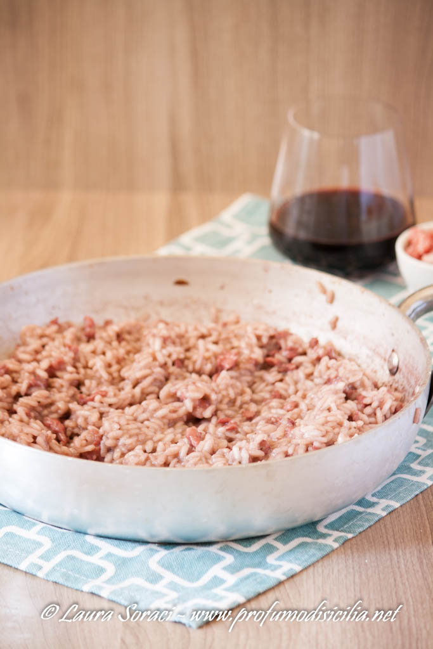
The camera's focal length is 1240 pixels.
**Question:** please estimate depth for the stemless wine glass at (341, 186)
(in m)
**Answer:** Its depth is about 0.823 metres.

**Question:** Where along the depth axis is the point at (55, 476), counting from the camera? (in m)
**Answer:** 0.596 metres from the camera.

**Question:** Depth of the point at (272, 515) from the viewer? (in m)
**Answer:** It's about 0.605 metres away.

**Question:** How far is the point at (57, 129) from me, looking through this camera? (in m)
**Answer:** The depth is 1.016 metres.

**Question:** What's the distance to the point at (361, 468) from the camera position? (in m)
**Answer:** About 0.612 metres from the camera.

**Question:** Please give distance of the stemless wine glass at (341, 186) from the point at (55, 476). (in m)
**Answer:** Approximately 0.323 metres.

